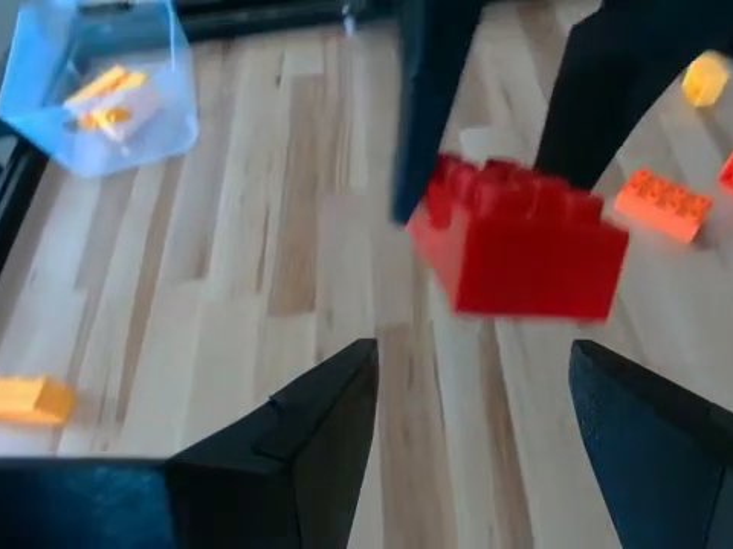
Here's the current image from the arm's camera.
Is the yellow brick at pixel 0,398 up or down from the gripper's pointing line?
down
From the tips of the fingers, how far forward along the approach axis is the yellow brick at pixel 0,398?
around 18.2 cm
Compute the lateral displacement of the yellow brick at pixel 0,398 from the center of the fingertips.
left 30.2 cm
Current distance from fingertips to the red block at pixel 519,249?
around 3.1 cm
